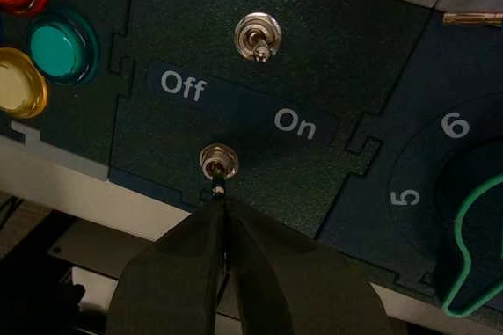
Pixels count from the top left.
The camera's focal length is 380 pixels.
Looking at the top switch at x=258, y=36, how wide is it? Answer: 1.6 cm
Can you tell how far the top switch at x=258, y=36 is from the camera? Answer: 12.7 cm
